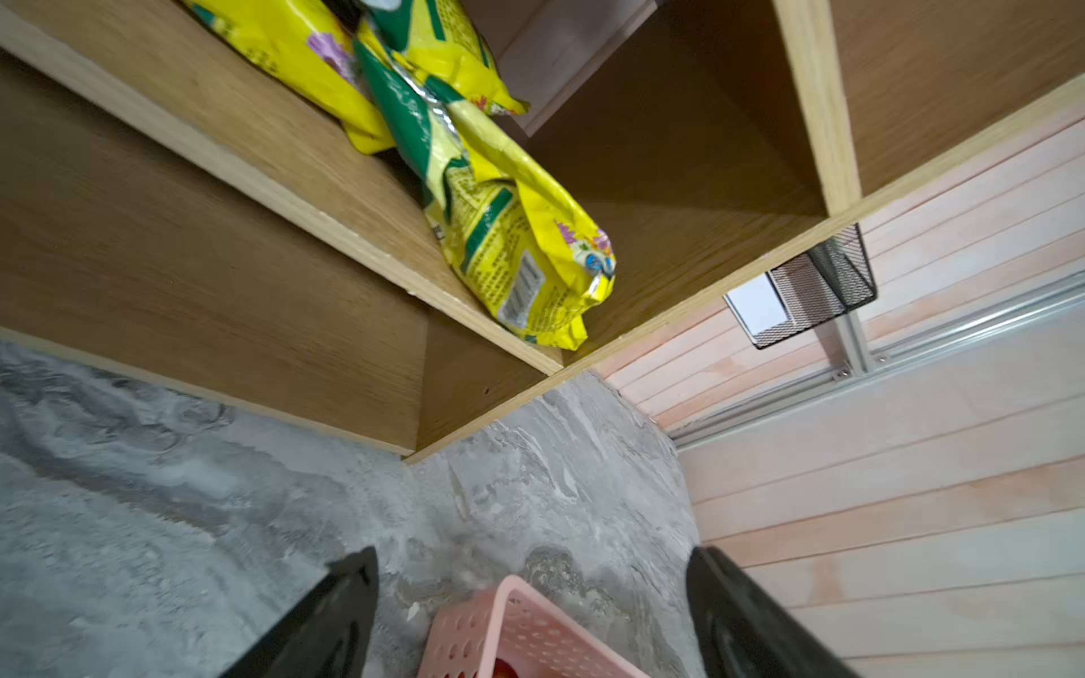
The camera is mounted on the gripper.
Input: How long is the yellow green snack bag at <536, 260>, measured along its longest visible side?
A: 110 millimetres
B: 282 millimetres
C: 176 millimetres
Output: A
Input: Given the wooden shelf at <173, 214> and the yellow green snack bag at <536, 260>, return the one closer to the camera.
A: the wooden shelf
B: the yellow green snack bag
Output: B
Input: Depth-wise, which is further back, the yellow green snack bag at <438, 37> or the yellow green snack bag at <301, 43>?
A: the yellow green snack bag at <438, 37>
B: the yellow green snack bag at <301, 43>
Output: A
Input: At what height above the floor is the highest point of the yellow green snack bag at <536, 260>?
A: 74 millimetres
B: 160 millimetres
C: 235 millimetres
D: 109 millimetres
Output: C
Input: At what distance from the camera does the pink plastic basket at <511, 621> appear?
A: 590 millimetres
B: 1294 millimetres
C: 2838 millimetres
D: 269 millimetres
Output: D
